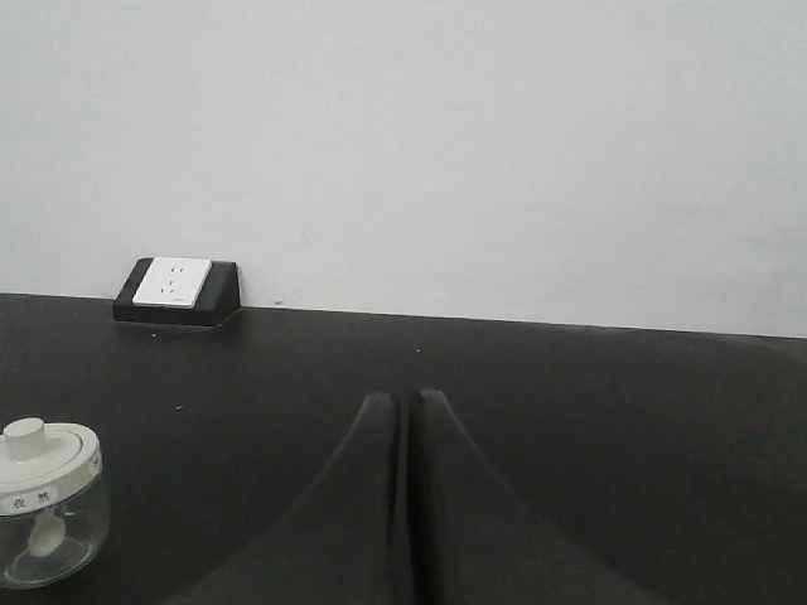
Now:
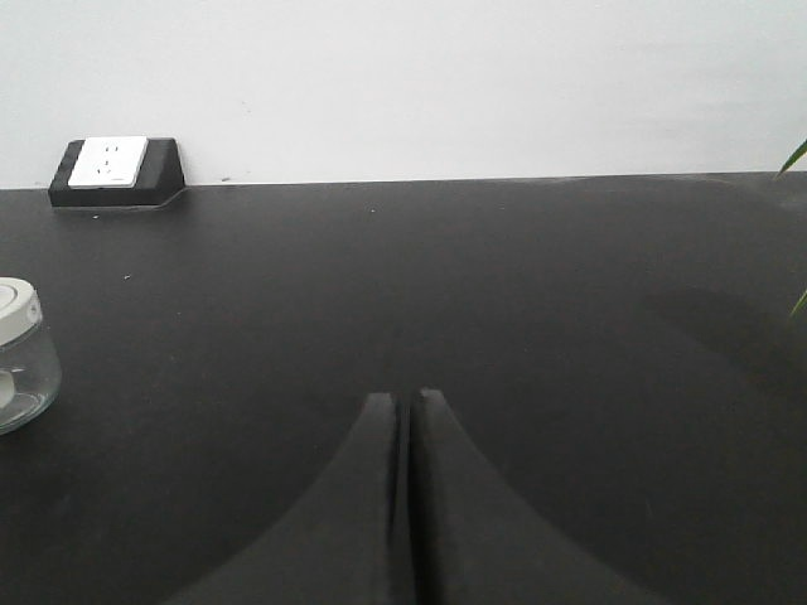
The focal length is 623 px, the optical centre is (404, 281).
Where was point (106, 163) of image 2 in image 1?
[170, 283]
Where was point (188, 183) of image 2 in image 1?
[243, 304]
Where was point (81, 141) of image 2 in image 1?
[149, 259]
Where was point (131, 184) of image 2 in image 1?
[191, 305]
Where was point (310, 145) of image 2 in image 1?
[363, 277]
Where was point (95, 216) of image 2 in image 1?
[153, 334]
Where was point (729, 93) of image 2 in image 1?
[778, 261]
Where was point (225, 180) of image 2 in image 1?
[278, 304]
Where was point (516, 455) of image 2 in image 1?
out of view
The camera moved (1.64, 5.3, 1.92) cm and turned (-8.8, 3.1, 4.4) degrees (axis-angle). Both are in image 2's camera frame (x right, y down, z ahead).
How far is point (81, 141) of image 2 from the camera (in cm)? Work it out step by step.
In image 1: (149, 259)
Lens distortion: small
Without the rotation = (149, 259) rotated by (8.8, -3.1, -4.4) degrees = (100, 182)
Disparity in y = 182 - 141 = 41 px
Pixels from centre = 182 - 281 = -99 px
Depth = (focal length * move down - pixels from centre * move ahead) / disparity = (623 * 5.3 - (-99) * 1.92) / 41 = (3301.9 - (-190.08)) / 41 = 3491.98 / 41 = 85.2 cm
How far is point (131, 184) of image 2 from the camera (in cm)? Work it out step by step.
In image 1: (191, 305)
Lens distortion: small
Without the rotation = (191, 305) rotated by (8.8, -3.1, -4.4) degrees = (150, 227)
Disparity in y = 227 - 184 = 43 px
Pixels from centre = 227 - 281 = -54 px
Depth = (focal length * move down - pixels from centre * move ahead) / disparity = (623 * 5.3 - (-54) * 1.92) / 43 = (3301.9 - (-103.68)) / 43 = 3405.58 / 43 = 79.2 cm
